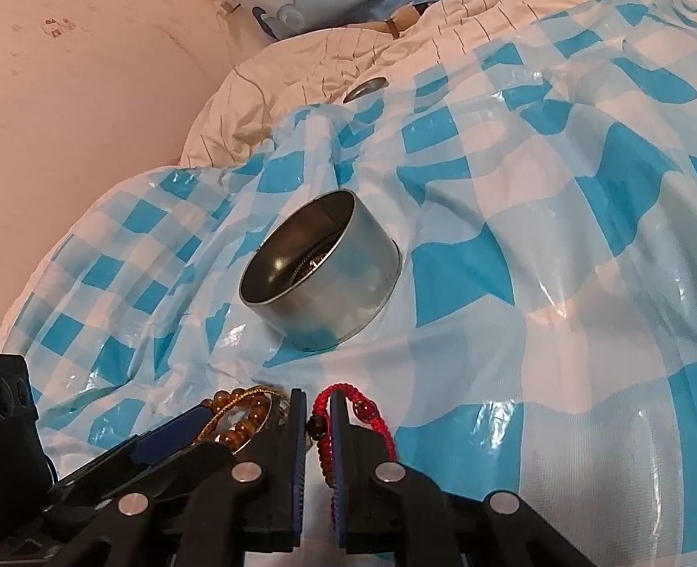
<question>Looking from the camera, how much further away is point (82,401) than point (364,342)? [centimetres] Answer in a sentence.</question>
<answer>Point (82,401) is more remote from the camera than point (364,342) by 12.4 centimeters.</answer>
